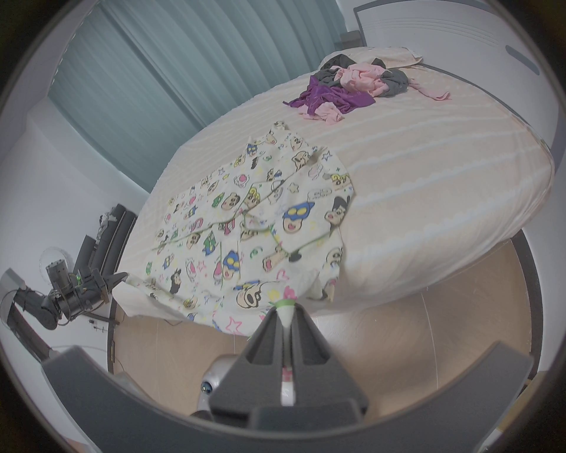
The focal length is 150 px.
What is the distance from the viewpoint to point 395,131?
0.834ft

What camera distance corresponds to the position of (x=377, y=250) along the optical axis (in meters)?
0.18

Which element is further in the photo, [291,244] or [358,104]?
[358,104]

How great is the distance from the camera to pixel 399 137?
0.24 meters

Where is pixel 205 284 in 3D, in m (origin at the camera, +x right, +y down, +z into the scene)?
(-0.146, 0.109, 0.259)

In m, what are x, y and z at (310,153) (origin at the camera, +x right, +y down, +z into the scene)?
(0.055, -0.146, 0.286)

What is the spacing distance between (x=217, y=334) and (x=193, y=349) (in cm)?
22.6

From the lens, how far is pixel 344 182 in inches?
9.50

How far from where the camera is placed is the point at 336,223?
21.0 centimetres

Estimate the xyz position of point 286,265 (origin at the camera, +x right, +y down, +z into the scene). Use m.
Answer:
(0.005, 0.052, 0.204)

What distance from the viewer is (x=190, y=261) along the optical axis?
30.6cm

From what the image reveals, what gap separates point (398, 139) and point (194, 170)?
2.424ft

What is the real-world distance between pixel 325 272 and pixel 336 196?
0.12 metres

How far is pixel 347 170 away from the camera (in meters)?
0.26

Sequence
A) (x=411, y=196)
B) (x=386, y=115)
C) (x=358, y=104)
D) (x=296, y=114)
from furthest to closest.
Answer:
(x=296, y=114) > (x=358, y=104) > (x=386, y=115) > (x=411, y=196)

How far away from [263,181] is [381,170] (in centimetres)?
23.4

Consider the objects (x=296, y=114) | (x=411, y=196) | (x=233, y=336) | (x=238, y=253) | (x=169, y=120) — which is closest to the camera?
(x=411, y=196)

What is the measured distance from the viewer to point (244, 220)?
29.0cm

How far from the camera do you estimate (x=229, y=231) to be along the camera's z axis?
29.5cm

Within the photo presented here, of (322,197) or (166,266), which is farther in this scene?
(166,266)

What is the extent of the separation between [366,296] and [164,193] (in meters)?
0.95

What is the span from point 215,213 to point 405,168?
0.40 meters
